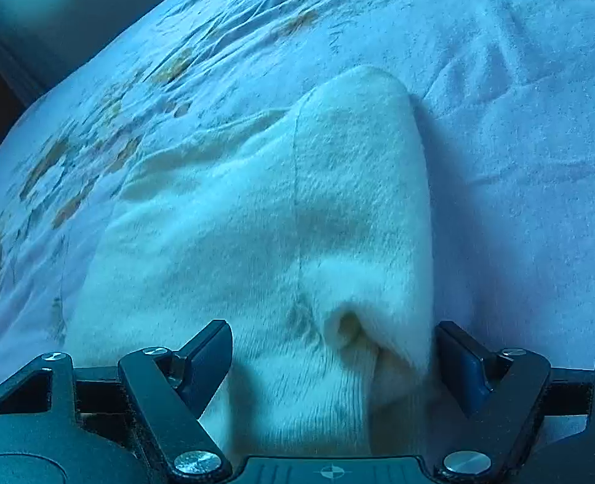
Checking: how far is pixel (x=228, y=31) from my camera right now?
About 46.0 centimetres from the camera.
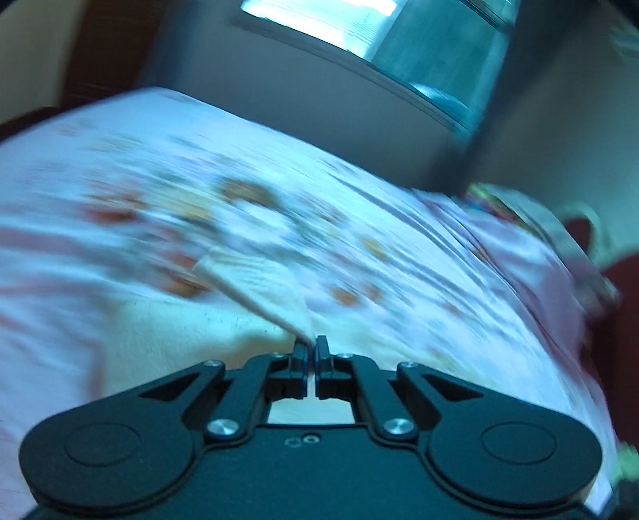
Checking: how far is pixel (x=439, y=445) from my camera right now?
About 5.1 centimetres from the camera.
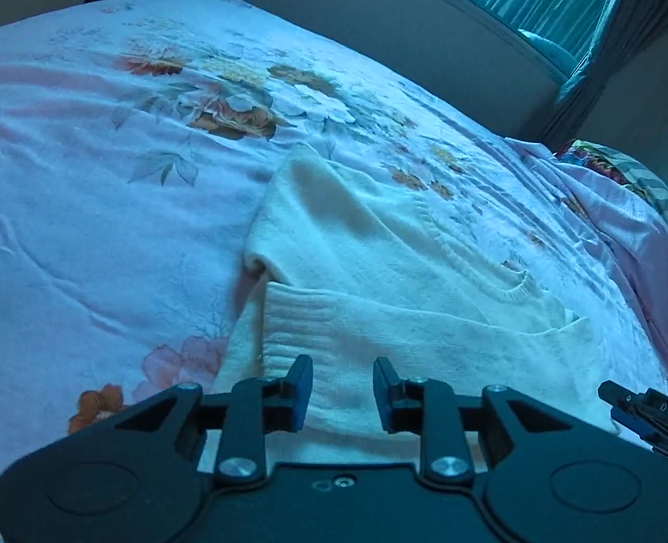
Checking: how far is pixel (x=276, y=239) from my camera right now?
About 22.4 centimetres from the camera.
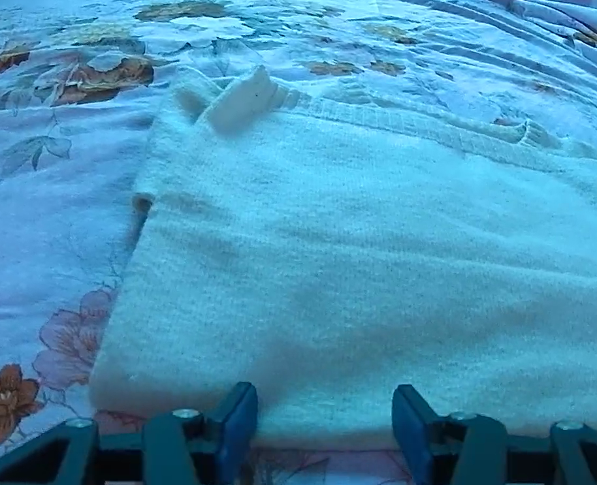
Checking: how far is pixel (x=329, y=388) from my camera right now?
About 17.4 centimetres from the camera.
